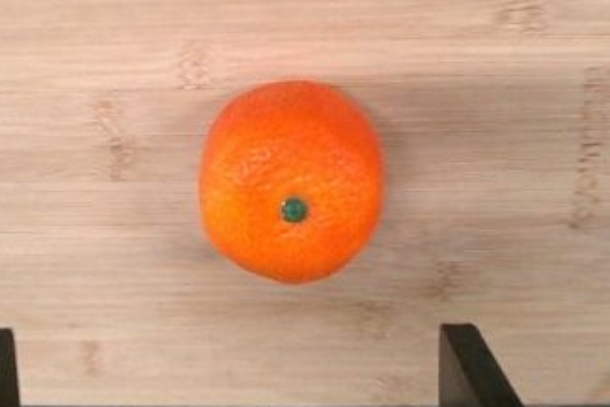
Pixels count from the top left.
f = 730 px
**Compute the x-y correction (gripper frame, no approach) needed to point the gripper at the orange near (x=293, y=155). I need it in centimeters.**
I'd say 1.6 cm right and 3.8 cm up.

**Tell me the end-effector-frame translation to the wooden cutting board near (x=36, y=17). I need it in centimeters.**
It's 8.1 cm left, 8.3 cm up and 11.7 cm forward.

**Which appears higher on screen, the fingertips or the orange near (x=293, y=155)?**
The orange near (x=293, y=155) is higher in the picture.

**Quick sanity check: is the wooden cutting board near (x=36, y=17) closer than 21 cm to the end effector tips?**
yes

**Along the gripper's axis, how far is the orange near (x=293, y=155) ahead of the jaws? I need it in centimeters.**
7.1 cm along the approach axis.

